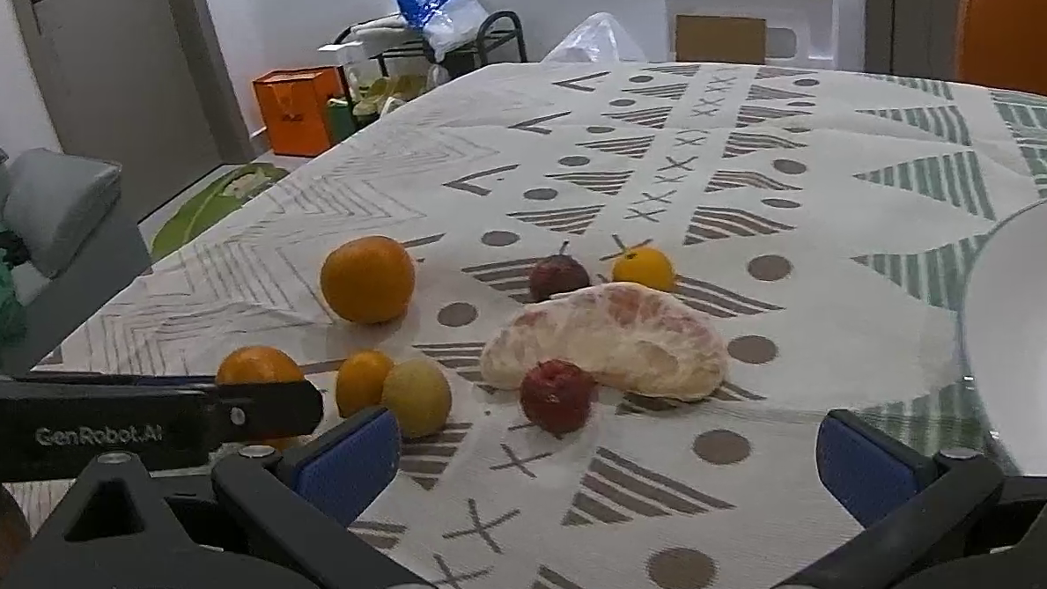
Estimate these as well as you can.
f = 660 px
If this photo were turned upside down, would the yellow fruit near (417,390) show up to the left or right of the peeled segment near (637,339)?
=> right
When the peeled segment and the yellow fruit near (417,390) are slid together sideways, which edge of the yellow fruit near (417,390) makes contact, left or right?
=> right
